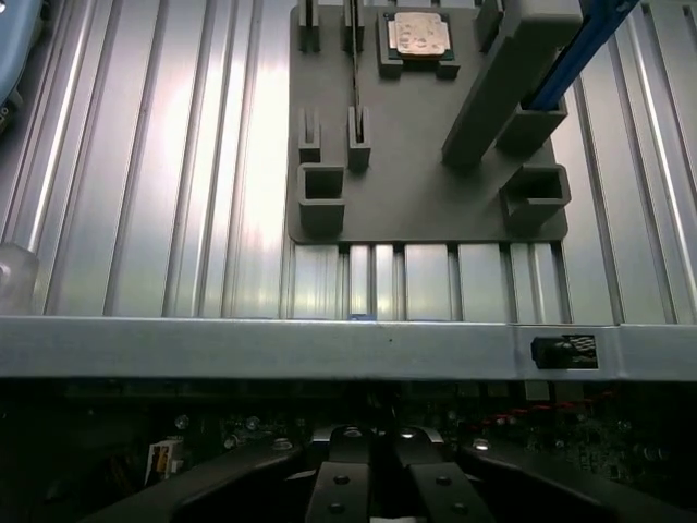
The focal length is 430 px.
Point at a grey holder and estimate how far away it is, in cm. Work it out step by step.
Location: (536, 193)
Opposite edges: (502, 204), (570, 192)
Size in pixels = √((570 - 502)² + (204 - 192)²) = 69 px
Real size ≈ 4.6 cm
Depth = focal length · real size / size in pixels = 430 · 4.6 / 69 = 28.7 cm
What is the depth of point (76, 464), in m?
0.176
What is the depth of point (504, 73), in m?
0.239
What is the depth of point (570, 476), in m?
0.087
